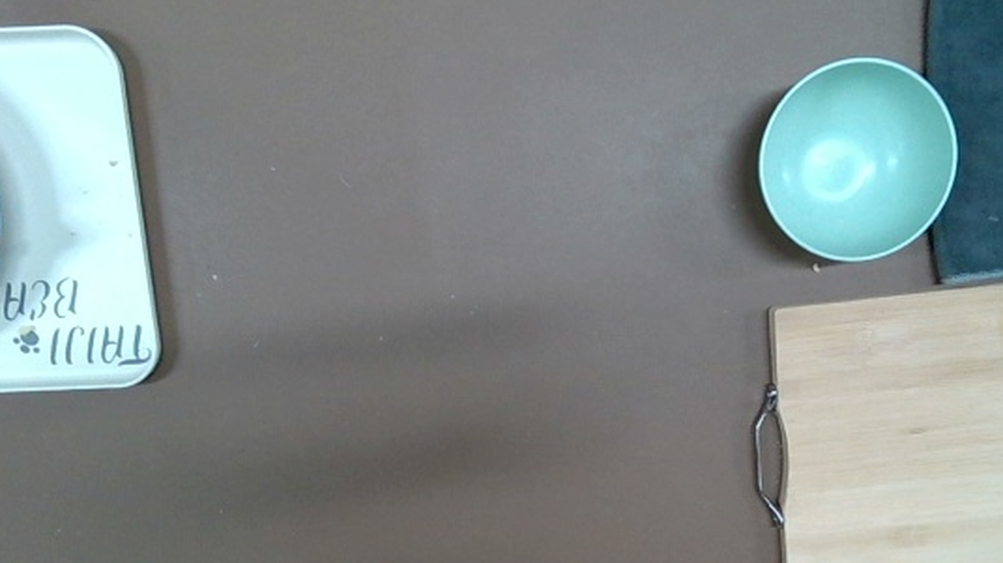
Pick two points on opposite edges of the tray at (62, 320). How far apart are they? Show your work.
True size ≈ 26.9 cm
Edges: (60, 27), (60, 388)
Apparent size = 388 - 27 = 361 px
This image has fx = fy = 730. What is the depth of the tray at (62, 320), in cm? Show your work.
Depth = focal length · true size / apparent size = 730 · 26.9 / 361 = 54.4 cm
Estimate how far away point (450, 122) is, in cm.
53.0
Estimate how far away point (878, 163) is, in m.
0.52
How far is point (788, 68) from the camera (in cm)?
52.1
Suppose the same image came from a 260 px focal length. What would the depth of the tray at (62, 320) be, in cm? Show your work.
Depth = focal length · true size / apparent size = 260 · 26.9 / 361 = 19.4 cm
